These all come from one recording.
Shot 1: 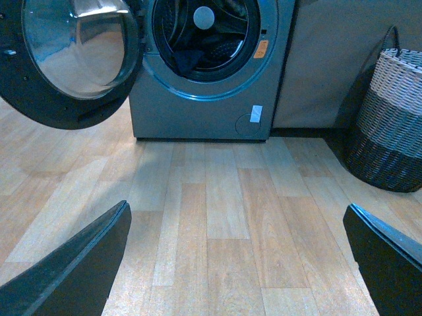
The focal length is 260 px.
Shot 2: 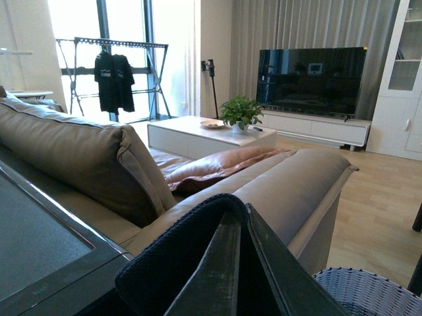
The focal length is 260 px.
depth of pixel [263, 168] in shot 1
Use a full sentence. From where the picture was taken, pixel [263, 168] in shot 1 is about 1096 millimeters away.
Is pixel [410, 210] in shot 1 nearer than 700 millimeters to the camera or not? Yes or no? No.
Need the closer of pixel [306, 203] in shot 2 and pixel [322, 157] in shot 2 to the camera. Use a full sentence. Out of pixel [306, 203] in shot 2 and pixel [322, 157] in shot 2, closest to the camera is pixel [306, 203] in shot 2.
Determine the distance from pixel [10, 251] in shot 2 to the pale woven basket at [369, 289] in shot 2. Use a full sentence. The distance from pixel [10, 251] in shot 2 to the pale woven basket at [369, 289] in shot 2 is 988 millimeters.
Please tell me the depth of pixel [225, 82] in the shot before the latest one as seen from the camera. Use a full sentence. The camera is separated from pixel [225, 82] in the shot before the latest one by 1041 millimeters.
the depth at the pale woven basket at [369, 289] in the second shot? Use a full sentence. The photo places the pale woven basket at [369, 289] in the second shot at a depth of 849 millimeters.
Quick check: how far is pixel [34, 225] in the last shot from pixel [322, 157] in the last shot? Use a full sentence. The direct distance between pixel [34, 225] in the last shot and pixel [322, 157] in the last shot works out to 905 millimeters.
